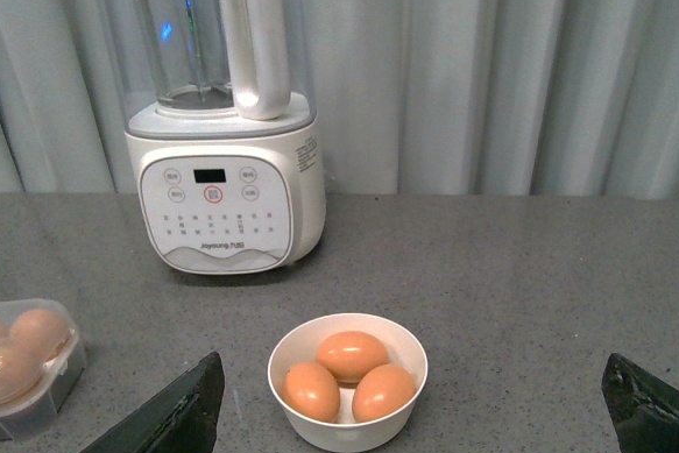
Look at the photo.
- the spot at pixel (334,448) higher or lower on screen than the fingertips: lower
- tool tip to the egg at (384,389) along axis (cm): 17
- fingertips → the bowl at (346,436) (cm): 24
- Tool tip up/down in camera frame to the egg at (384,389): down
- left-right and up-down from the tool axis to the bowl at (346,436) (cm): left by 2, then down by 19
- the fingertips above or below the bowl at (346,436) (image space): above
